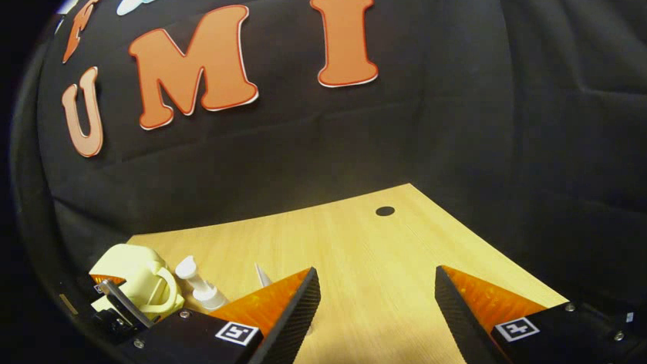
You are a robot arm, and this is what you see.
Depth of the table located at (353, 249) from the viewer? About 52.7 centimetres.
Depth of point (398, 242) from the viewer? About 51.3 centimetres.
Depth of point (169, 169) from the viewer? About 62.6 centimetres.
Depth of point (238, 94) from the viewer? About 56.9 centimetres.
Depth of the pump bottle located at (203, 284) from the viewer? About 29.2 centimetres.
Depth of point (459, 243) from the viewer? About 44.6 centimetres.
